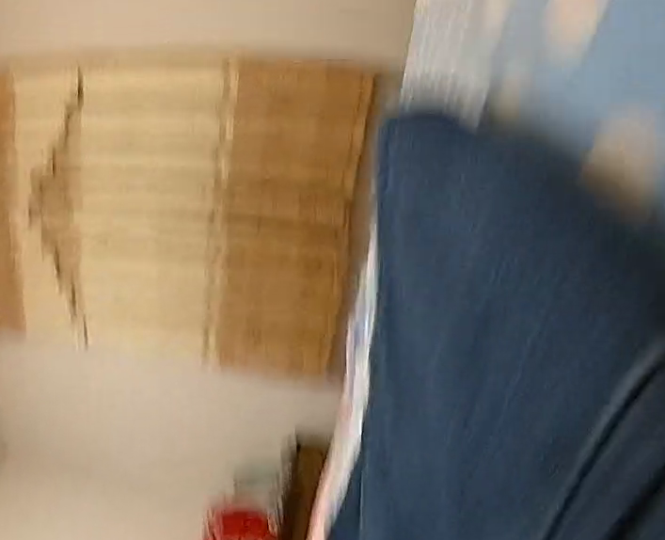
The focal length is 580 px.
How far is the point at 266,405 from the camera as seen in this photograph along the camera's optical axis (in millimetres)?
2937

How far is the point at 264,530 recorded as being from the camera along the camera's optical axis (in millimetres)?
2726

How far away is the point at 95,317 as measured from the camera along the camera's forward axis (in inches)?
110.05

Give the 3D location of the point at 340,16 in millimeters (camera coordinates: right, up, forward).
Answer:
(13, 1065, 2232)

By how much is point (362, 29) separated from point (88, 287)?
1.745 metres

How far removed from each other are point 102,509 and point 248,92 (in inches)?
95.51

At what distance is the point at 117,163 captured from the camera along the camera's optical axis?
2.493 meters

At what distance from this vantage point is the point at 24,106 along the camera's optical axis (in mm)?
2417

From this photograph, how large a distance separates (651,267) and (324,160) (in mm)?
2366

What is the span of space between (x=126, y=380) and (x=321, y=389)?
1.067 m

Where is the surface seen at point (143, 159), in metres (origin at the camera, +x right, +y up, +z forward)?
(-0.834, 0.531, 2.478)

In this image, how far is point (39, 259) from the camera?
269.1 cm

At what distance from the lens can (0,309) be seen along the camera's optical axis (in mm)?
2819

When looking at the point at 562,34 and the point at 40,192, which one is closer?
the point at 562,34

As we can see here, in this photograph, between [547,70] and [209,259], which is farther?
[209,259]

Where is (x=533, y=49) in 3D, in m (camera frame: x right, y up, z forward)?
(0.066, 0.081, 0.183)

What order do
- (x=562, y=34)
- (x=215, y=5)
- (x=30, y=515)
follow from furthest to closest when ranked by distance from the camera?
(x=30, y=515), (x=215, y=5), (x=562, y=34)

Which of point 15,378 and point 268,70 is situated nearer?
point 268,70

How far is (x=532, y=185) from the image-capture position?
5.58 inches

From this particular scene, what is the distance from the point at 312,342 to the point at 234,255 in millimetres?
558

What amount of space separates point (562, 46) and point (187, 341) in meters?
2.775

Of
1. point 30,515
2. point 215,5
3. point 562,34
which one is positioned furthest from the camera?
point 30,515

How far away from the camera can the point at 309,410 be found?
2.926m
